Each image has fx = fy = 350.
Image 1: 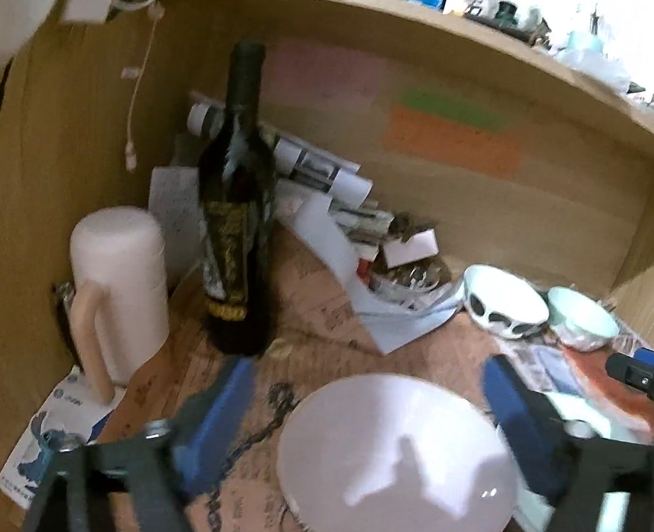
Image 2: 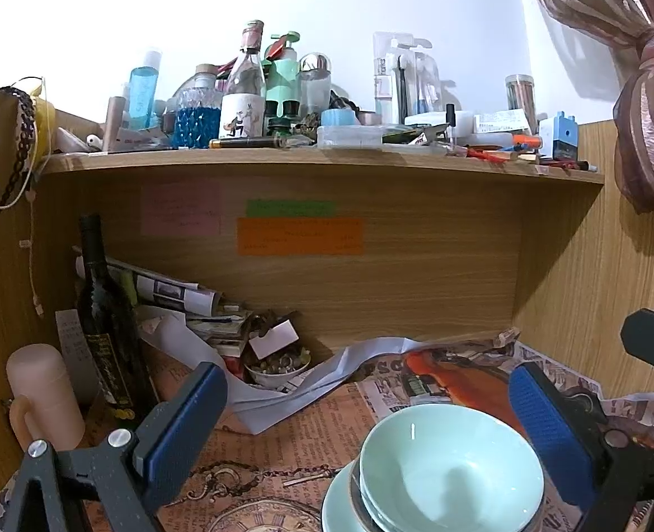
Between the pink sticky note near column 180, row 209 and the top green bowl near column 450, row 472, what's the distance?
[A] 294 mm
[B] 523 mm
B
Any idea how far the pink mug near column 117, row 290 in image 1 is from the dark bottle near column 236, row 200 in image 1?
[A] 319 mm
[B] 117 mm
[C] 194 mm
B
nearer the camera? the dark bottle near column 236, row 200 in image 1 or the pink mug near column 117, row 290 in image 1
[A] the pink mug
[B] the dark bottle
A
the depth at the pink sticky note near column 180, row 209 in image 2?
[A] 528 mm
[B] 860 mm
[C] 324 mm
A
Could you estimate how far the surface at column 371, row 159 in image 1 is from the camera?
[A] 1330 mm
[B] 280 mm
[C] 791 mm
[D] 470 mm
D
